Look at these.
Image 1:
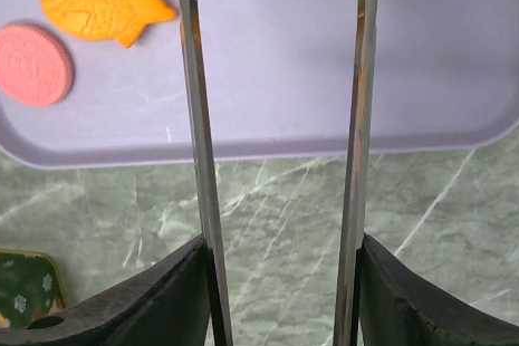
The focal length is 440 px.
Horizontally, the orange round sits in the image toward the left.
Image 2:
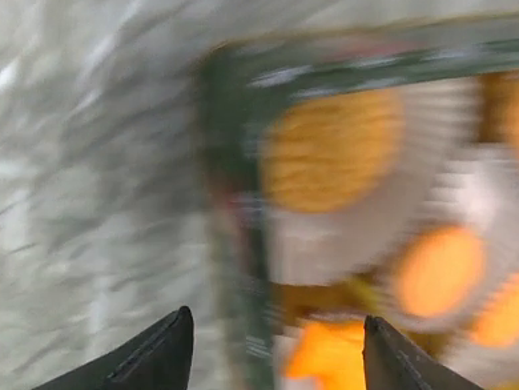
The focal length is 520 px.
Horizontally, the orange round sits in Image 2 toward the right.
